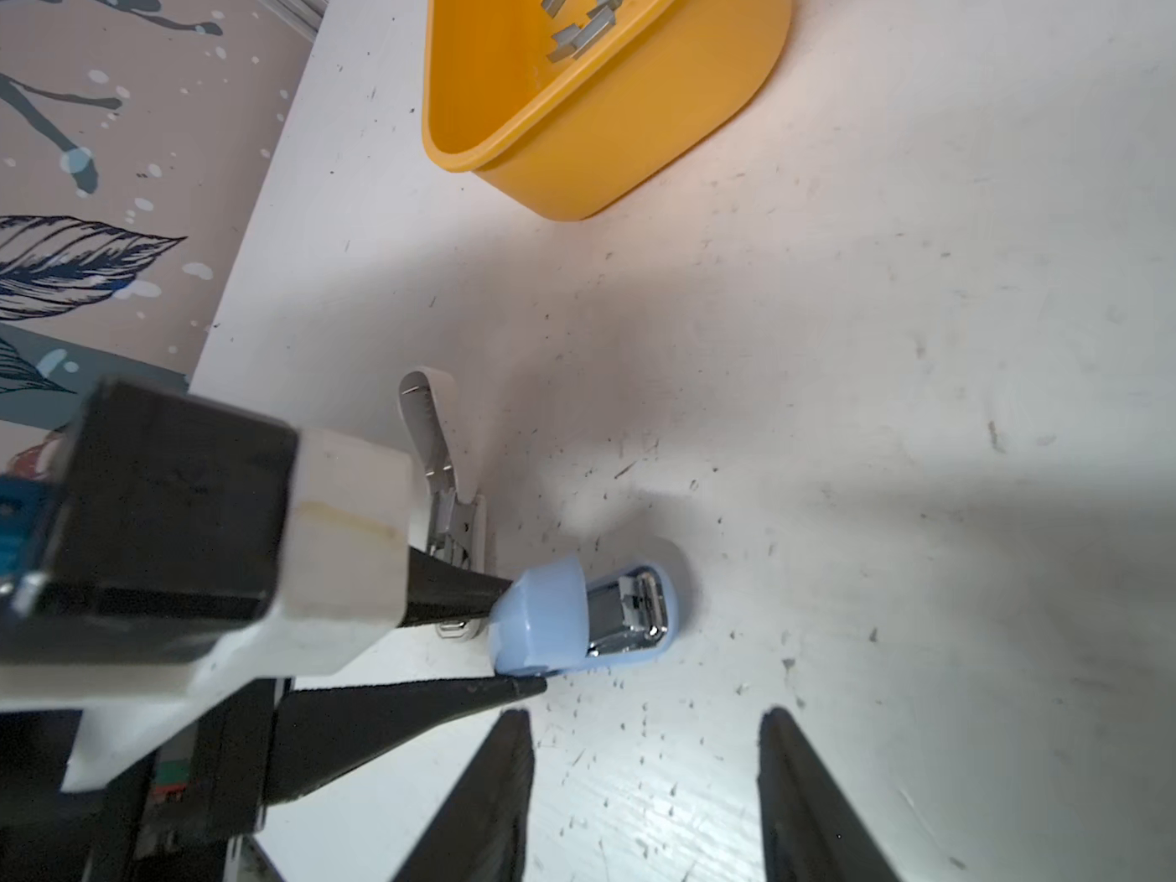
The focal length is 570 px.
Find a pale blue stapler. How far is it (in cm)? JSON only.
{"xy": [541, 625], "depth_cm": 15.0}
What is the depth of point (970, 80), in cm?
17.7
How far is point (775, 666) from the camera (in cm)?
16.4
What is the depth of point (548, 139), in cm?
21.3
